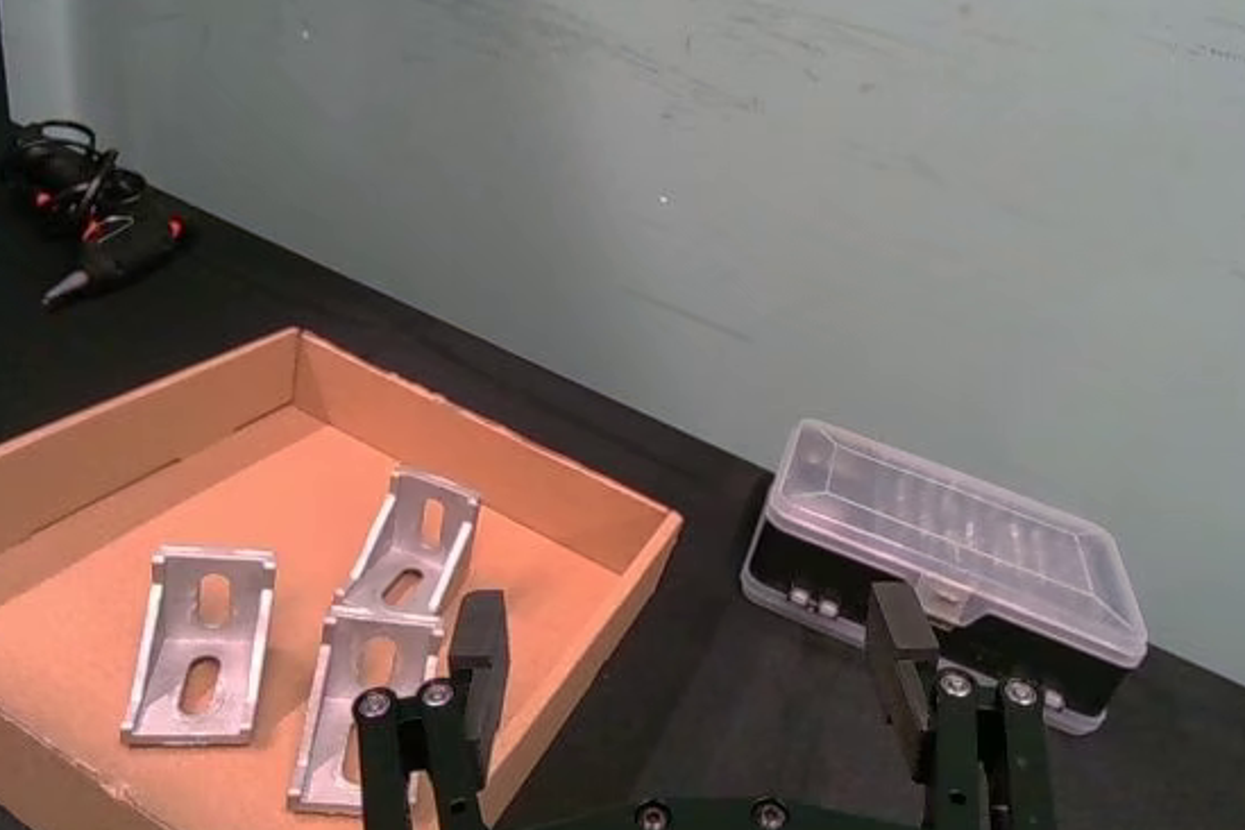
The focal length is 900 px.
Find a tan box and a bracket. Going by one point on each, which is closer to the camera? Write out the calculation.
Tan box: pixel (266, 450), depth: about 38.9 cm
Bracket: pixel (221, 620), depth: about 30.1 cm
Compare the depths: 30.1 < 38.9
Closer: bracket
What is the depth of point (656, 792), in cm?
28.6
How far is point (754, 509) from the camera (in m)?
0.447
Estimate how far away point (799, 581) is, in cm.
36.9
